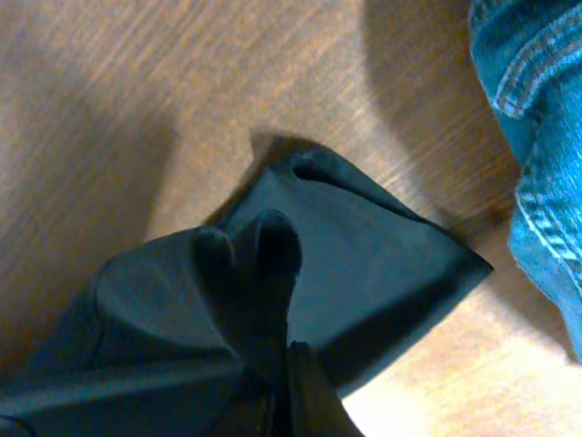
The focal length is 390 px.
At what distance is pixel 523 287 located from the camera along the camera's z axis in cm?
22.1

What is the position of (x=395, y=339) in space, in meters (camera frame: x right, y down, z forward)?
(0.060, 0.069, 0.226)

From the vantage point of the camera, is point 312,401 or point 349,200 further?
point 349,200

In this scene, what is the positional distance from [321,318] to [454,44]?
158mm

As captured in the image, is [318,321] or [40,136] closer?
[40,136]

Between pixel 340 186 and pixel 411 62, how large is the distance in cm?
6.3

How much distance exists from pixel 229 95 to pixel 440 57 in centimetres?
9.5

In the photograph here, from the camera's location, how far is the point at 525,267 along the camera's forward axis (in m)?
0.193

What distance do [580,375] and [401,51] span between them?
0.231 meters

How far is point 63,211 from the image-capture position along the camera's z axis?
215 millimetres

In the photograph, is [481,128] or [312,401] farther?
[481,128]

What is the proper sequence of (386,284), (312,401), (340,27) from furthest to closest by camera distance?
(386,284), (340,27), (312,401)

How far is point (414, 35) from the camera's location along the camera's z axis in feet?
0.547

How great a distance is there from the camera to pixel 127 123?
19.0cm

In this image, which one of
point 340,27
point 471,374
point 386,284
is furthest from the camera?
point 471,374

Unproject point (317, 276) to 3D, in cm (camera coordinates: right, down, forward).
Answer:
(1.5, 3.2, 22.2)

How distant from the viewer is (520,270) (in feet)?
0.711

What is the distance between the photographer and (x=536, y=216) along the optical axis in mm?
137

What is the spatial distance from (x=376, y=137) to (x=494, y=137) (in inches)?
2.14

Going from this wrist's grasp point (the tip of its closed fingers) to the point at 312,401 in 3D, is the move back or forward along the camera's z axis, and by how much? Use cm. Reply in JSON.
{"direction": "back", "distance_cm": 3.2}

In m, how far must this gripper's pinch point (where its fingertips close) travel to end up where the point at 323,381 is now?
0.026

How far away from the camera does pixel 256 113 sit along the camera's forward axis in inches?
7.29

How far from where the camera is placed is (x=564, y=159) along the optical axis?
4.78 inches

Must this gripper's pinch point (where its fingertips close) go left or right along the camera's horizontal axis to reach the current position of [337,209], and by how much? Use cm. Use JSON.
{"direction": "right", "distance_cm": 2.6}

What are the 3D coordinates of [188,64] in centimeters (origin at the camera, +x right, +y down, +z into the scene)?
(-4.7, -7.0, 17.7)

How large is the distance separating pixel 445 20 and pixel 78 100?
17.0 cm

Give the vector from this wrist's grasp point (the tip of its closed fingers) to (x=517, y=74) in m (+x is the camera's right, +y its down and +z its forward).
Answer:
(0.075, -0.081, 0.032)
